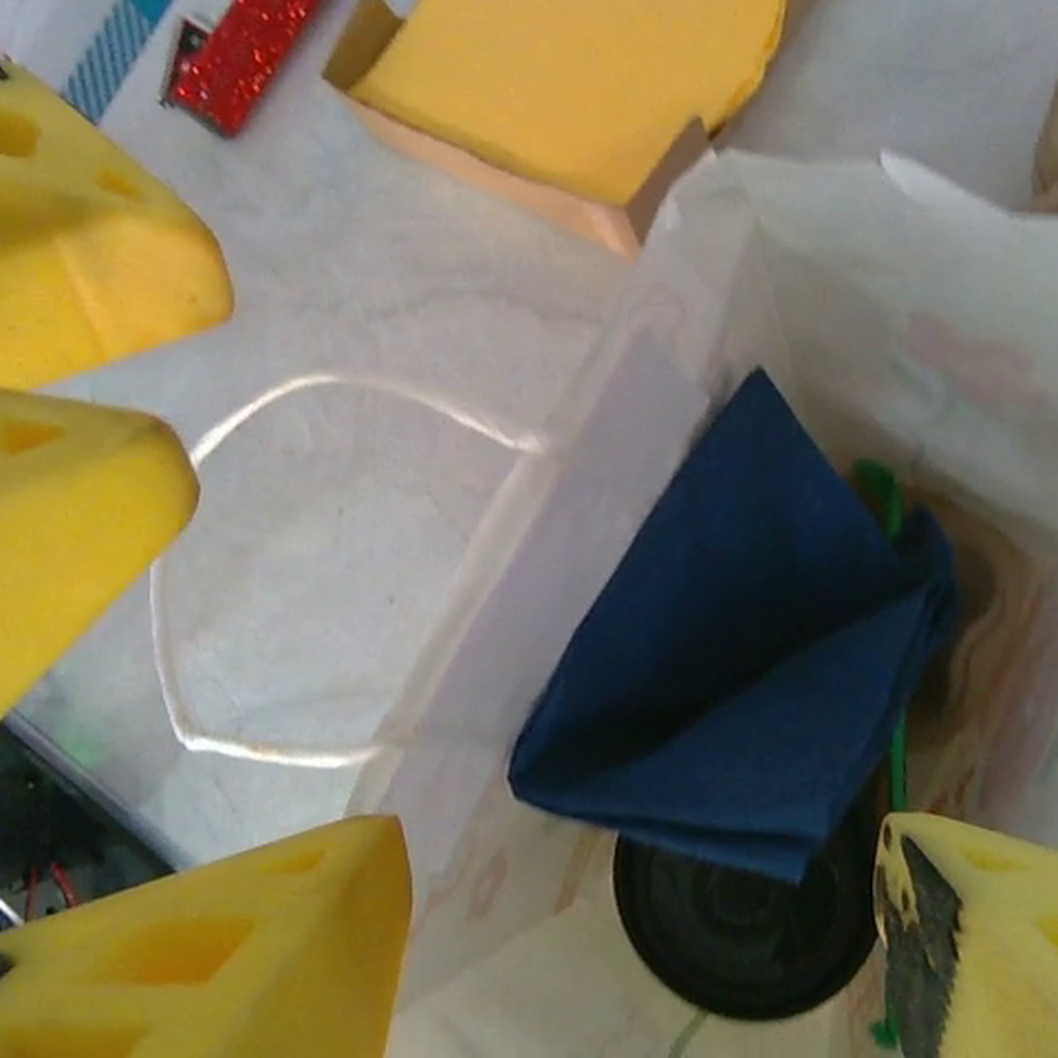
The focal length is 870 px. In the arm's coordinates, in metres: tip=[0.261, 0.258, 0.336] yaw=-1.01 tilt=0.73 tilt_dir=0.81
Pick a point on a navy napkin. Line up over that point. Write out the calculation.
Navy napkin: pixel (737, 640)
Where the gripper would land: (730, 804)
Error right in the picture: about -0.005 m
Error up in the picture: about 0.042 m
Picture right, in the arm's axes = (cos(yaw), sin(yaw)) = (cos(-1.01), sin(-1.01)) = (0.532, -0.847)
Picture up, in the arm's axes = (-sin(yaw), cos(yaw)) = (0.847, 0.532)
Move = error right * picture right + error up * picture up = -0.005 * (0.532, -0.847) + 0.042 * (0.847, 0.532) = (0.033, 0.027) m
Goal = tip + move = (0.261, 0.258) + (0.033, 0.027) = (0.294, 0.285) m
Length of the move = sqrt(0.033^2 + 0.027^2) = 0.043 m
Lined up already (within 0.02 m)? 0.043 >= 0.02, so no
